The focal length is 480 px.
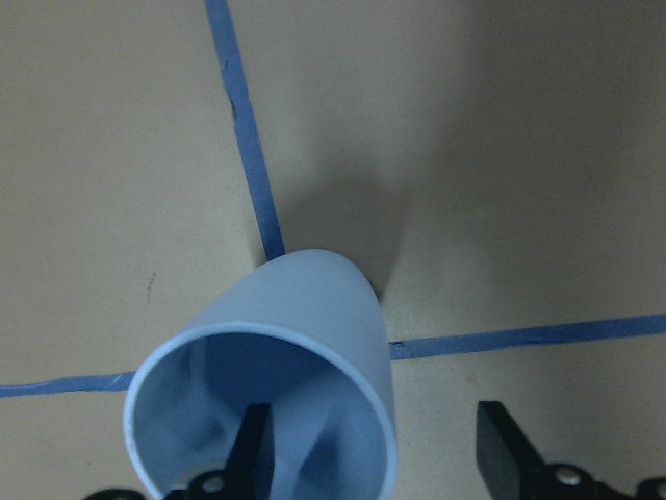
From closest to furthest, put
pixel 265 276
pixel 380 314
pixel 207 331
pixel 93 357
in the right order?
1. pixel 207 331
2. pixel 265 276
3. pixel 380 314
4. pixel 93 357

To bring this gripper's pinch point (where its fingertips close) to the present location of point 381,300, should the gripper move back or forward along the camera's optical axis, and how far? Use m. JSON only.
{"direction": "forward", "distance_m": 0.069}

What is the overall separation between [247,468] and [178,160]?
14.9cm

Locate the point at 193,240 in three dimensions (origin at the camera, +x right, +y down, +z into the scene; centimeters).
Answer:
(-6.9, -0.6, 23.2)

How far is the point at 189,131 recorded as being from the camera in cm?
21.6

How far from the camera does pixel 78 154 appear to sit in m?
0.225

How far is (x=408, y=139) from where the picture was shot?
20.5 centimetres

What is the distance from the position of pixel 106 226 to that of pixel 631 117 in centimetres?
23.7

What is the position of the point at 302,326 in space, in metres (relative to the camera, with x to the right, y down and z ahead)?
(-0.009, 0.020, 0.128)

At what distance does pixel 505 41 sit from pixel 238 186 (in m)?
0.126

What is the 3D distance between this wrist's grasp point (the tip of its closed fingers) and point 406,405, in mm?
91

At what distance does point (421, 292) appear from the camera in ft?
0.739

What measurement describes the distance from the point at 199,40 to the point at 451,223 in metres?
0.133

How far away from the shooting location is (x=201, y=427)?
0.556 ft

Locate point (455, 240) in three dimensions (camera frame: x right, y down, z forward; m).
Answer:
(0.053, -0.005, 0.216)

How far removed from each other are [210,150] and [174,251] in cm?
5.4

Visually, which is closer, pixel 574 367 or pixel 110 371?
pixel 574 367

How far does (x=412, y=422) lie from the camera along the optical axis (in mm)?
249

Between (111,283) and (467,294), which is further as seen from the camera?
(111,283)

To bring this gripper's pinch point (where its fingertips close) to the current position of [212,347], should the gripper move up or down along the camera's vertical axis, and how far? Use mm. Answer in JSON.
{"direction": "up", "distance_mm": 20}

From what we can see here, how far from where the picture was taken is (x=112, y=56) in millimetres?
209

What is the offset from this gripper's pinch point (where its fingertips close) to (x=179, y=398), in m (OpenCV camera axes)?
(-0.065, -0.008, 0.003)

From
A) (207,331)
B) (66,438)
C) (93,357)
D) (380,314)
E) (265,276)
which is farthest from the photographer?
(66,438)

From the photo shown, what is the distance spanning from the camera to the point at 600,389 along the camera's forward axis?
0.229 meters

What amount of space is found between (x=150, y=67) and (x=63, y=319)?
140 millimetres

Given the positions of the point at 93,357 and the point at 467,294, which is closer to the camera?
the point at 467,294

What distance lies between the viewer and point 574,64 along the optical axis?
0.615ft
